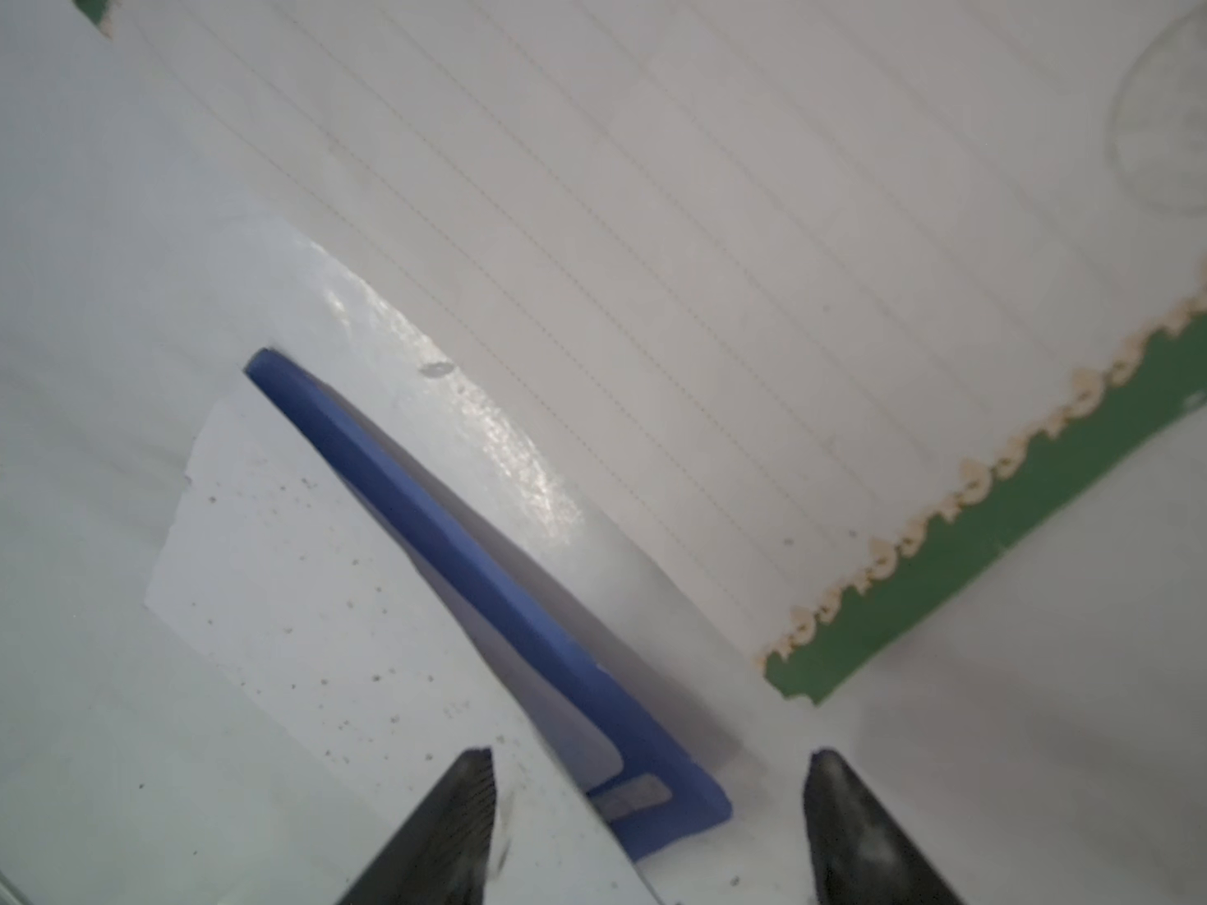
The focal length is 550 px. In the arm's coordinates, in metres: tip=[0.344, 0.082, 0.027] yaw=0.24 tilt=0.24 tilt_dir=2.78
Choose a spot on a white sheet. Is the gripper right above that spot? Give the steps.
White sheet: pixel (285, 615)
Where the gripper would land: (670, 701)
Error right in the picture: about -0.096 m
Error up in the picture: about 0.005 m
Picture right, in the arm's axes = (cos(yaw), sin(yaw)) = (cos(0.24), sin(0.24)) = (0.971, 0.238)
Picture up, in the arm's axes = (-sin(yaw), cos(yaw)) = (-0.238, 0.971)
Move = error right * picture right + error up * picture up = -0.096 * (0.971, 0.238) + 0.005 * (-0.238, 0.971) = (-0.094, -0.018) m
Target = tip + move = (0.344, 0.082) + (-0.094, -0.018) = (0.250, 0.064) m
Distance to move = sqrt((-0.094)^2 + (-0.018)^2) = 0.096 m
Lined up (within 0.02 m)? 0.096 >= 0.02, so no
